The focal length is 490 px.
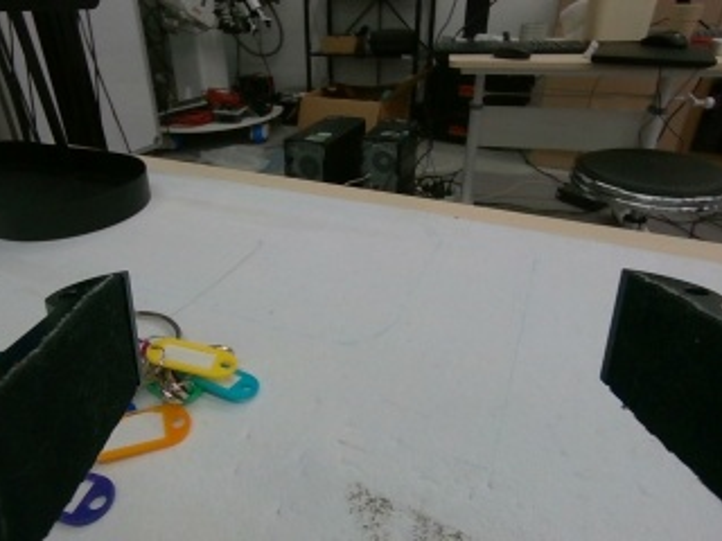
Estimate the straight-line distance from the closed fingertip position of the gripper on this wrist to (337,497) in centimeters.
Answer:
12.6

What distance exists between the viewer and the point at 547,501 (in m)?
0.205

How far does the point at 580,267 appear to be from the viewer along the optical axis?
368mm

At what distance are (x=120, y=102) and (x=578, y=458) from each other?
106.39 inches

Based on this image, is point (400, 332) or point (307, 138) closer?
point (400, 332)

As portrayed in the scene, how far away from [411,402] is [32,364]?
0.209 metres

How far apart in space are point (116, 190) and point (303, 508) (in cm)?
33.5

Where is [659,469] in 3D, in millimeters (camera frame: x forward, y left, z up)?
(221, -127, -86)

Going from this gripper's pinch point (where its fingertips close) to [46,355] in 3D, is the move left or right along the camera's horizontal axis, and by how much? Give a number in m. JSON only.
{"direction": "left", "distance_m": 0.041}

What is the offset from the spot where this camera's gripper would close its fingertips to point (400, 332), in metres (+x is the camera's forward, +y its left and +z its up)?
(0.185, -0.024, -0.031)

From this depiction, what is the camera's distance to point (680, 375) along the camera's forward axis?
80mm

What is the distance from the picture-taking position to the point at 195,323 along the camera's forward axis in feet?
0.981

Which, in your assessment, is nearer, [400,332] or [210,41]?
[400,332]

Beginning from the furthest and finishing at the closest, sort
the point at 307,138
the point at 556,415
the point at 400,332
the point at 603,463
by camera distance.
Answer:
the point at 307,138, the point at 400,332, the point at 556,415, the point at 603,463

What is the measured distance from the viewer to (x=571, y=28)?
1.568m

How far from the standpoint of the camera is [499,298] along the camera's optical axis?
1.089 feet

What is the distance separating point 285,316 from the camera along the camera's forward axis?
1.010 ft

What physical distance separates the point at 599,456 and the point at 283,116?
135.21 inches

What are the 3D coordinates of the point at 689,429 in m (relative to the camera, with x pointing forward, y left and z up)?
(0.079, -0.050, -0.024)

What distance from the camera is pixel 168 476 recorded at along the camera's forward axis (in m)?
0.205

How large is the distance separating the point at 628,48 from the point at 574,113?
1.809 feet

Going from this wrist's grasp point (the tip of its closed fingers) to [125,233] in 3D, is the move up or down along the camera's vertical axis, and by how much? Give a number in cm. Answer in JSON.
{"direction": "up", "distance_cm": 3.9}

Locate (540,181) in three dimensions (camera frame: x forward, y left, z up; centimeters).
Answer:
(240.4, -84.3, 42.3)

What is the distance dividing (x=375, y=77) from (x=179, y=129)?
138.8 cm

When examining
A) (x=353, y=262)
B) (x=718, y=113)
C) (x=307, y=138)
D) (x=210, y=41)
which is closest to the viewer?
(x=353, y=262)

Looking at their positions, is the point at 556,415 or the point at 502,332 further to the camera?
the point at 502,332

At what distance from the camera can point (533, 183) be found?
2.385 m
